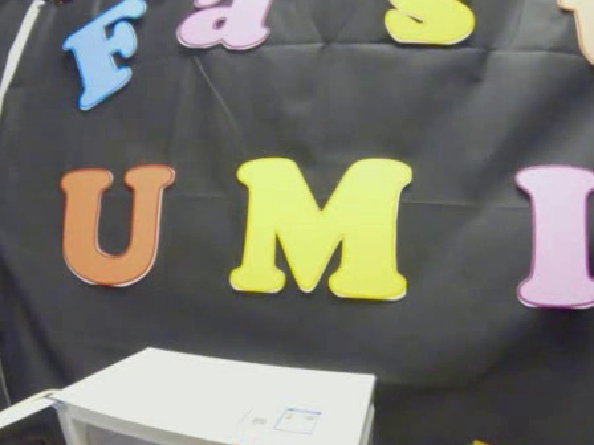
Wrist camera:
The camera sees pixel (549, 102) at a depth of 0.718 metres.
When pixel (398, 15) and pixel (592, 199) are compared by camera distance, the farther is pixel (398, 15).
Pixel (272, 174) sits 0.879 metres from the camera.
